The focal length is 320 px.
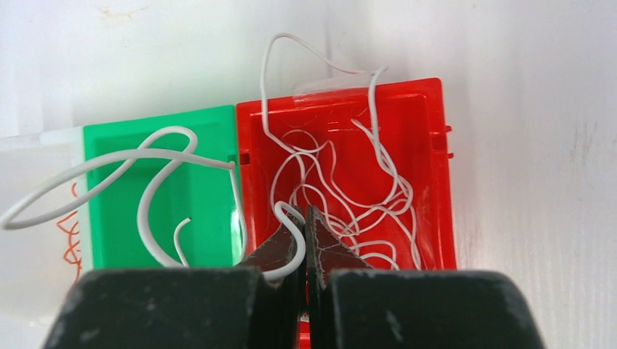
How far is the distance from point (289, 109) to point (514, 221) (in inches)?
7.20

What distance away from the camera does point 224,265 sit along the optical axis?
28.6 centimetres

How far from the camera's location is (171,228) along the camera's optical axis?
0.963 feet

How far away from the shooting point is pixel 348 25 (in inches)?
10.11

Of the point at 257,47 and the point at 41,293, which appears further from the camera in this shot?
the point at 41,293

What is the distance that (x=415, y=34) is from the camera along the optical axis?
0.244 metres

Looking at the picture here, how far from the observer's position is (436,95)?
16.9 centimetres

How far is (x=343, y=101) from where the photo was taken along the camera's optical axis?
0.182 meters

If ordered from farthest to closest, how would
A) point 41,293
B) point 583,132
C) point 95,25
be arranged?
point 41,293
point 95,25
point 583,132

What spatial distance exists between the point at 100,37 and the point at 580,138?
430 millimetres

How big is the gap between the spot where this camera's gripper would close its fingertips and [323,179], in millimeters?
97

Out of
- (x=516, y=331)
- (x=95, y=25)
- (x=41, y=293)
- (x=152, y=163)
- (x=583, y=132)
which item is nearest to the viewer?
(x=516, y=331)

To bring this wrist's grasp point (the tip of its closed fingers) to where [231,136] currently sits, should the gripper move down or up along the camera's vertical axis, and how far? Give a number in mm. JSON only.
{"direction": "up", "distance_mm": 42}

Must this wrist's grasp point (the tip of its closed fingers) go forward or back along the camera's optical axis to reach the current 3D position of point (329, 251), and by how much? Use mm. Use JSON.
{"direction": "back", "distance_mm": 61}

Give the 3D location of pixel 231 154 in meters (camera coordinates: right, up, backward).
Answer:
(-0.048, 0.013, -0.200)

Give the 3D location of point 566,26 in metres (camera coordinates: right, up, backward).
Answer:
(0.183, 0.105, -0.220)

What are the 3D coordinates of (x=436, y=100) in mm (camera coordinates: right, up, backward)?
(70, 41, -169)

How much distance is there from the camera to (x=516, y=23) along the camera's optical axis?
22.7cm

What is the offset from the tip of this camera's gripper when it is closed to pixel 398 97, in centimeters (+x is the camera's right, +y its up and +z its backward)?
(5.2, 6.0, -2.5)

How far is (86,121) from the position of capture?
0.324 metres

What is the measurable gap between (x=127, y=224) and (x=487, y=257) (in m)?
0.274

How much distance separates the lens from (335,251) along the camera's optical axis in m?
0.090

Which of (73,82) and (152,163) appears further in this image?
(73,82)

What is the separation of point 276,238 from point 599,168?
9.56 inches

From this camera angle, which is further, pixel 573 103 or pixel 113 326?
pixel 573 103

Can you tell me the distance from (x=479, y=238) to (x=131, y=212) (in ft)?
0.878

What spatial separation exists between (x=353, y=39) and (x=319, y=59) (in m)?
0.032
